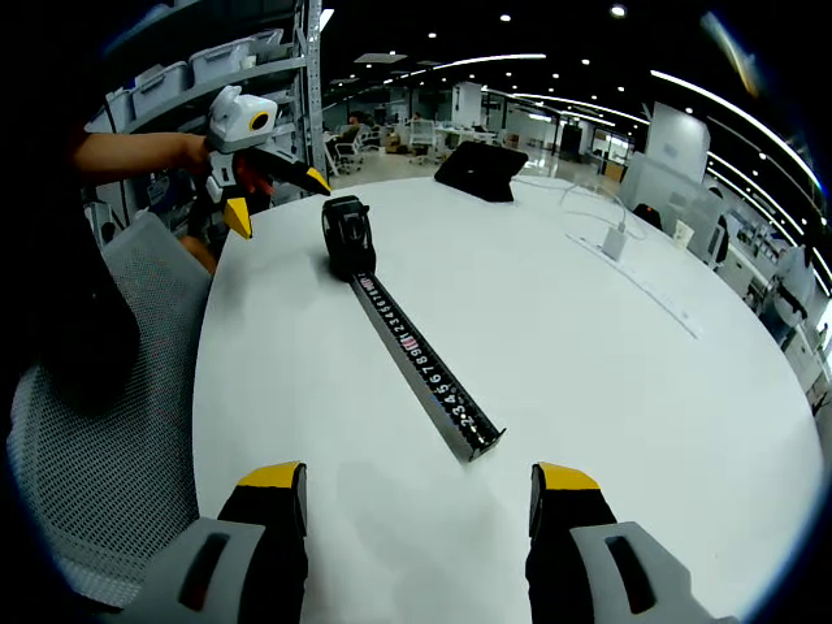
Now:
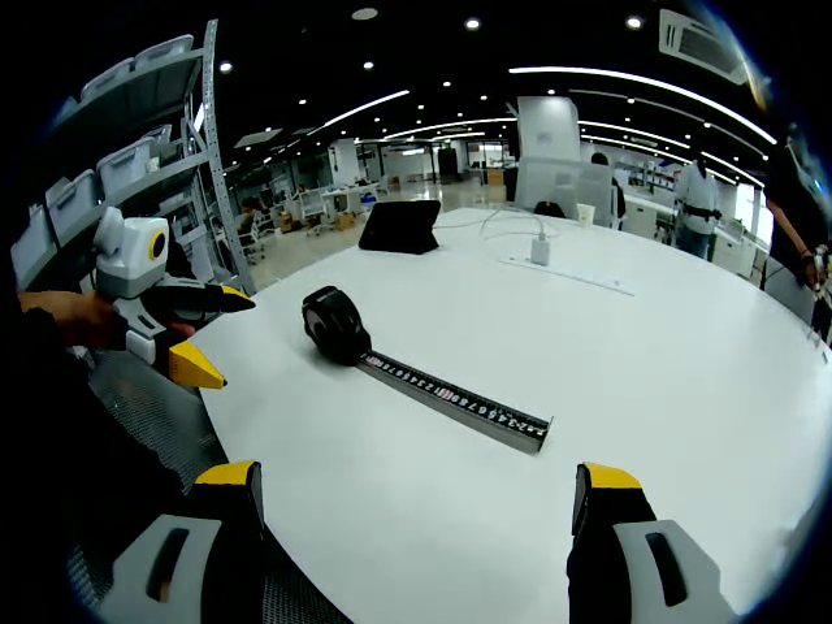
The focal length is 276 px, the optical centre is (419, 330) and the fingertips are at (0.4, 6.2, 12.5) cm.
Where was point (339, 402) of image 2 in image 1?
[313, 311]
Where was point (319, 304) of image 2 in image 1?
[331, 209]
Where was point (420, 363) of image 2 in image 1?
[411, 302]
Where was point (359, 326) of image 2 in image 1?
[367, 244]
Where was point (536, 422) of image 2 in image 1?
[485, 425]
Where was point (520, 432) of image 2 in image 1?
[459, 426]
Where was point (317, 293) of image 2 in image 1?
[338, 199]
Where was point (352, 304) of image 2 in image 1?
[366, 220]
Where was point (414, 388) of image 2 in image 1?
[383, 323]
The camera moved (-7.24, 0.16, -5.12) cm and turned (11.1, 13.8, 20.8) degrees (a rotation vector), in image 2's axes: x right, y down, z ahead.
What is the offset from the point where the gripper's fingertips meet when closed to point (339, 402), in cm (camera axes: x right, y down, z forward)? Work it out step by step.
Match in image 1: (313, 311)
Lens distortion: small
Corrected for the turn = (313, 311) rotated by (-11.1, -13.8, -20.8) degrees = (236, 424)
Parallax in x = 236 − 339 = -103 px
Pixels from centre = 236 − 419 = -183 px
Depth = (focal length × move right − pixels from centre × move ahead) / parallax = (276 × (-7.24) − (-183) × (-5.12)) / (-103) = (-1998.24 − 936.96) / (-103) = -2935.2 / (-103) = 28.5 cm
Right of the camera ≈ -8.7 cm
Down from the camera ≈ 7.8 cm
From the fingertips = (right, down, depth) − fingertips = (-8.7, 7.8, 28.5) − (0.4, 6.2, 12.5) = (-9.1, 1.6, 16.0) cm
Between the fingers? no
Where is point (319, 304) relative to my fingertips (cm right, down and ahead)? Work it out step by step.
Match in image 1: (331, 209)
Lens distortion: too large to triangulate
Depth ≈ 30.3 cm
Right of the camera ≈ -11.6 cm
Down from the camera ≈ -3.0 cm
From the fingertips = (right, down, depth) − fingertips = (-11.6, -3.0, 30.3) − (0.4, 6.2, 12.5) = (-12.0, -9.2, 17.8) cm
Between the fingers? no
